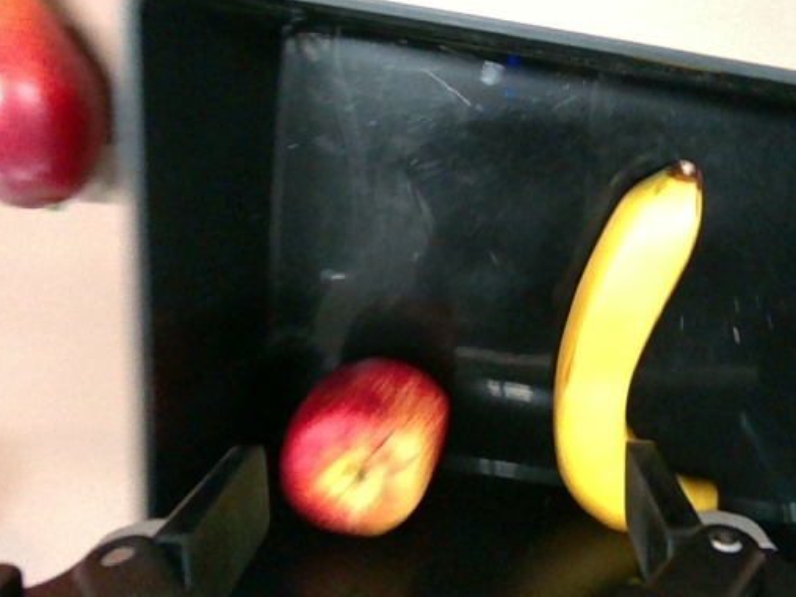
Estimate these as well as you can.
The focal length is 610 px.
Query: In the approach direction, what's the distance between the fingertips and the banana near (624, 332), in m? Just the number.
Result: 0.110
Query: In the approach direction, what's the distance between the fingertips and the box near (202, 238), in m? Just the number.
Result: 0.073
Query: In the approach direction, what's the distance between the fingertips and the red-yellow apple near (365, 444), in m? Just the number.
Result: 0.092
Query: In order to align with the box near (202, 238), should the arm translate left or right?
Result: left
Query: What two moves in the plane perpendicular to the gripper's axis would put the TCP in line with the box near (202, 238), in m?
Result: 0.099 left, 0.052 up
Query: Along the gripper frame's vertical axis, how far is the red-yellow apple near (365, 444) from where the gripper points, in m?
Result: 0.039 down
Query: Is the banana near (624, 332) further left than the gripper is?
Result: no
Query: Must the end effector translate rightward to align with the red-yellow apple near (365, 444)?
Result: no
